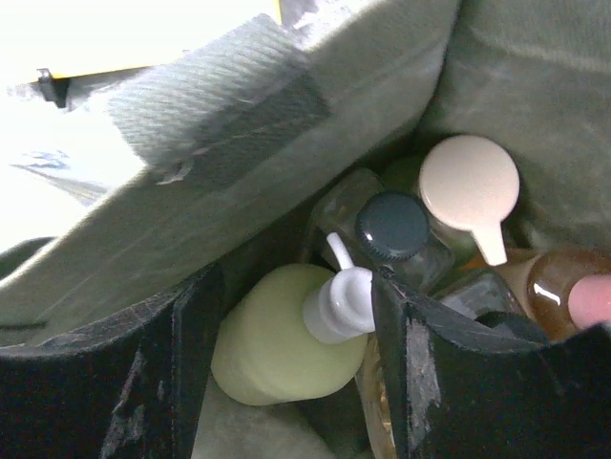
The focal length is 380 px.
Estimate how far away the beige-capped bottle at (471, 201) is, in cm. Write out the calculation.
True size ≈ 4.6 cm
Opposite edges: (448, 230), (509, 156)
Size in pixels = √((509 − 448)² + (230 − 156)²) = 96 px
Depth = focal length × true size / size in pixels = 380 × 4.6 / 96 = 18.2 cm
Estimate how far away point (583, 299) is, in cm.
16.8
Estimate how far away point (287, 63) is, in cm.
7.5
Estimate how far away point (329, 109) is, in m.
0.10
